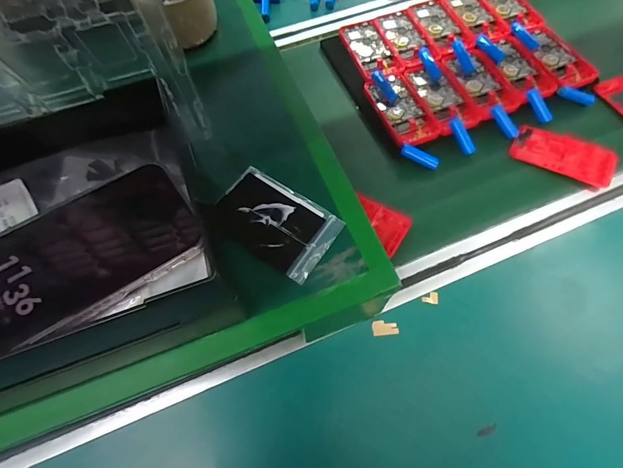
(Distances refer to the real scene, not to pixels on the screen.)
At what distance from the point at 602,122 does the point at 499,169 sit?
0.169 metres

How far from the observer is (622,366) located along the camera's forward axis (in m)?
0.376

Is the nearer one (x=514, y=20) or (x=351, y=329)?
(x=351, y=329)

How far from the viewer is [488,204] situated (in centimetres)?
45.6

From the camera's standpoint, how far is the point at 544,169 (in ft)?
1.543

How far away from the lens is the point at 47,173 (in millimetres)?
250

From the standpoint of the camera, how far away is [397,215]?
437 millimetres

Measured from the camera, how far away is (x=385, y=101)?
50.5 centimetres

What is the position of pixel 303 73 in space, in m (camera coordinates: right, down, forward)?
(-0.013, -0.242, 0.533)

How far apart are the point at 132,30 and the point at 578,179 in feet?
1.697

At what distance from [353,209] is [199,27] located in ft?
0.940

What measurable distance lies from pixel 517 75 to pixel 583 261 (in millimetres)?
279

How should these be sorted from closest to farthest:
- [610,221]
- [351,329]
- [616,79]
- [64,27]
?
[64,27], [351,329], [610,221], [616,79]

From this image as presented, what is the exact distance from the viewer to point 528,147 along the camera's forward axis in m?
0.479

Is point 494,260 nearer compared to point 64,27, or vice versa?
point 64,27

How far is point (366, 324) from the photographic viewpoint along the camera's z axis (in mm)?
388

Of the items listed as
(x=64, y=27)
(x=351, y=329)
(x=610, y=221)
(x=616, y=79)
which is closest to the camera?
(x=64, y=27)

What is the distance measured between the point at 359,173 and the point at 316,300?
0.716 ft

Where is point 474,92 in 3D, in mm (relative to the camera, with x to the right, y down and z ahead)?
(232, -202, 507)

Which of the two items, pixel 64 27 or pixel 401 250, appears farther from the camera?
pixel 401 250

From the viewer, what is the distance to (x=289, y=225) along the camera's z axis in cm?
32.0

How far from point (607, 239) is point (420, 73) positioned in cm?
32.8

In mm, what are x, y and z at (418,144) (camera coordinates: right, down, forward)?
(144, -119, 475)
